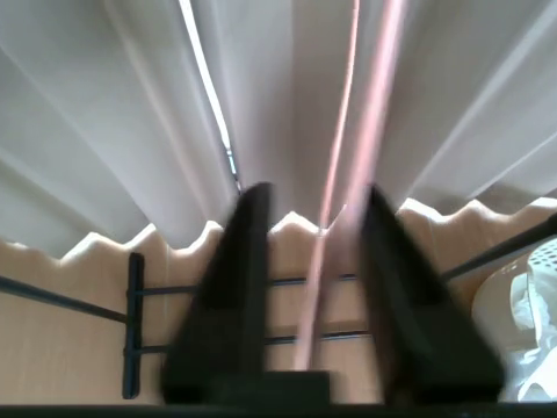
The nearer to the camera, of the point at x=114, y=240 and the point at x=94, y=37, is the point at x=94, y=37.
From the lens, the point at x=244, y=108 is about 582 millimetres away.
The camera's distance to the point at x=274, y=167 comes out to 817 millimetres.
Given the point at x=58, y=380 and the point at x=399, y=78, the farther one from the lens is the point at x=58, y=380.
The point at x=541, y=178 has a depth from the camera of 993 millimetres.
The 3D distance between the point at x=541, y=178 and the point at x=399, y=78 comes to 633 millimetres.
